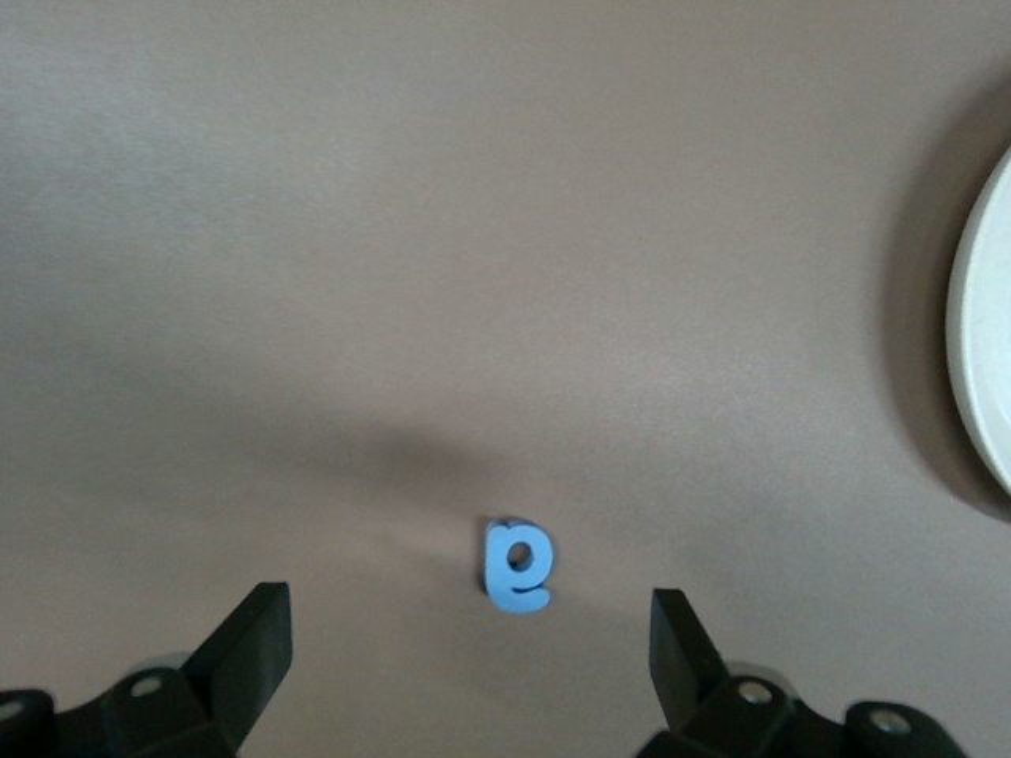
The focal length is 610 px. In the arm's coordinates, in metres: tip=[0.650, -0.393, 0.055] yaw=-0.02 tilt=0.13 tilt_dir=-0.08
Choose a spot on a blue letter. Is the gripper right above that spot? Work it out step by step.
Blue letter: pixel (517, 567)
Spot straight below the gripper: (460, 539)
Gap right in the picture ≈ 0.020 m
Gap up in the picture ≈ -0.011 m
Picture right, in the arm's axes = (cos(yaw), sin(yaw)) = (cos(-0.02), sin(-0.02)) = (1.000, -0.020)
Picture up, in the arm's axes = (-sin(yaw), cos(yaw)) = (0.020, 1.000)
Move = gap right × picture right + gap up × picture up = 0.020 × (1.000, -0.020) + (-0.011) × (0.020, 1.000) = (0.020, -0.011) m
Goal = tip + move = (0.650, -0.393) + (0.020, -0.011) = (0.670, -0.404) m
Distance to move = √(0.020² + (-0.011)²) = 0.023 m
Lined up (within 0.02 m)? 0.023 ≥ 0.02, so no
